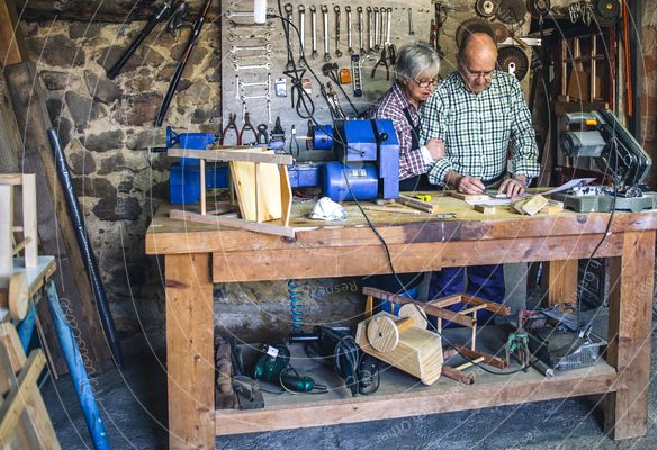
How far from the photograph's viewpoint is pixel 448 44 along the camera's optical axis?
4.47 metres

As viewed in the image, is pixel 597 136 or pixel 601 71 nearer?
pixel 597 136

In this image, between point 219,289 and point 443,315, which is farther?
point 219,289

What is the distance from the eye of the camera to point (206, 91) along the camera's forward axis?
4036 mm

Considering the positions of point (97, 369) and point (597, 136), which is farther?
point (97, 369)

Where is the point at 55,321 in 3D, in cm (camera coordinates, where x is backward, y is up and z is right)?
(-215, -32, -92)

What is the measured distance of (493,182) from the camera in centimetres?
387

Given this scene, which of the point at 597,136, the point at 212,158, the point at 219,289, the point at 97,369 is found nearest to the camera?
the point at 212,158

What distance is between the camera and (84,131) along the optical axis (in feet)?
12.9

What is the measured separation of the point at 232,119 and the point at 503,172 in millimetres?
1769

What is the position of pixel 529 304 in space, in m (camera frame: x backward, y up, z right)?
(-4.62, -0.59, 1.49)

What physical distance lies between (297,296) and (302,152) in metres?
0.99

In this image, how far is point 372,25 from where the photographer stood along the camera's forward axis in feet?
13.9

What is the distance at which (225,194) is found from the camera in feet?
10.6

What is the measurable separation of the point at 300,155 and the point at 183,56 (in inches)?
37.6

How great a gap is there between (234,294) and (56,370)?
3.88 ft

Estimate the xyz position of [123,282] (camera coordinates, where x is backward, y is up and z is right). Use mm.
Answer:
(-4113, -374, -1329)

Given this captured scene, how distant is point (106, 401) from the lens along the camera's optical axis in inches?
129

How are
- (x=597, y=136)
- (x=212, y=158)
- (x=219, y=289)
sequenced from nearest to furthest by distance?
(x=212, y=158)
(x=597, y=136)
(x=219, y=289)

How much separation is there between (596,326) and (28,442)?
3.46m

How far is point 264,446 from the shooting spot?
2.86m

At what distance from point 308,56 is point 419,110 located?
3.22 feet

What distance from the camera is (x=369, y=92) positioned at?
14.1ft
